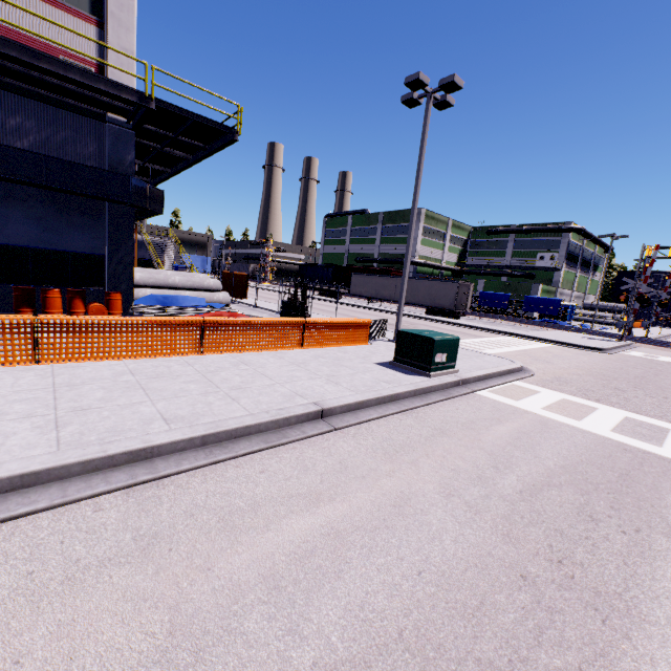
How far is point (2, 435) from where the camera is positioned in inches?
166

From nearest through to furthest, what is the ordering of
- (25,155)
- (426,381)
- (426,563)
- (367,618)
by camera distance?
(367,618) → (426,563) → (426,381) → (25,155)

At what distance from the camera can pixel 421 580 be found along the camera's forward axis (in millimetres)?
3090

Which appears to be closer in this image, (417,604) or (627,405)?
(417,604)

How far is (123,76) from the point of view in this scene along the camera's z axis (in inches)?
512

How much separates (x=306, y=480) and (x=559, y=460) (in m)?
4.43

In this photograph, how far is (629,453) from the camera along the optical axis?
250 inches

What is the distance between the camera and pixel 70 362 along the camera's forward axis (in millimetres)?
7234

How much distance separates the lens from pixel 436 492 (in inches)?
176

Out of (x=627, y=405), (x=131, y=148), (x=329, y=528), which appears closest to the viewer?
(x=329, y=528)

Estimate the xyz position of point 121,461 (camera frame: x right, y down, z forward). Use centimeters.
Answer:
(-266, 157, 416)

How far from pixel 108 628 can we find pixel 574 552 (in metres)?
4.41

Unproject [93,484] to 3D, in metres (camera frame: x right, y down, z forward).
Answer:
(-2.73, 1.68, 3.78)

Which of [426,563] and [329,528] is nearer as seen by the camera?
[426,563]

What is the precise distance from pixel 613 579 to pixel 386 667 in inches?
103

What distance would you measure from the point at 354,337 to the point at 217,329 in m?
5.32

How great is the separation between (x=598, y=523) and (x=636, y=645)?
1.71m

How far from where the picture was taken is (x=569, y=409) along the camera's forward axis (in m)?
8.66

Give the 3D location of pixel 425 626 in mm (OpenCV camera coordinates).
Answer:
(713, 2314, 2668)

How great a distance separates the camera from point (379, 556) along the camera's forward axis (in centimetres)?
331

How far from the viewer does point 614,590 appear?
3.21 meters

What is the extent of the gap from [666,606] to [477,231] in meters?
67.3

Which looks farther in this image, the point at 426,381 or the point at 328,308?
the point at 328,308
